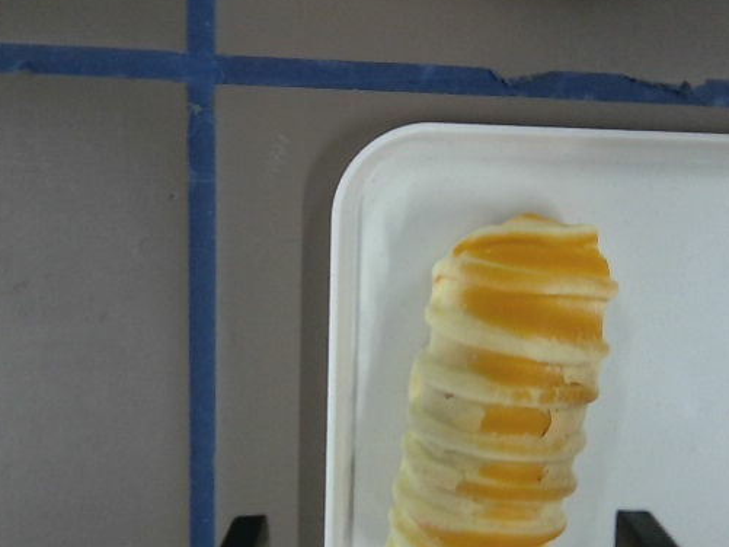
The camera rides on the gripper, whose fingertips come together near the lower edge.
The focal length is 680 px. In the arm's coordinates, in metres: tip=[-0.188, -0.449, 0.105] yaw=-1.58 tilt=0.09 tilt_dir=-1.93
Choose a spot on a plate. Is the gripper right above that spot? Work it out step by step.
Plate: pixel (720, 416)
Going straight down, the gripper lands at: (403, 420)
Gap right in the picture: about 0.134 m
Gap up in the picture: about -0.014 m
Picture right, in the arm's axes = (cos(yaw), sin(yaw)) = (cos(-1.58), sin(-1.58)) = (-0.009, -1.000)
Picture up, in the arm's axes = (-sin(yaw), cos(yaw)) = (1.000, -0.009)
Move = gap right * picture right + gap up * picture up = 0.134 * (-0.009, -1.000) + (-0.014) * (1.000, -0.009) = (-0.015, -0.134) m
Target = tip + move = (-0.188, -0.449) + (-0.015, -0.134) = (-0.203, -0.583) m
Distance to move = sqrt((-0.015)^2 + (-0.134)^2) = 0.135 m
Lined up (within 0.02 m)? 0.135 >= 0.02, so no
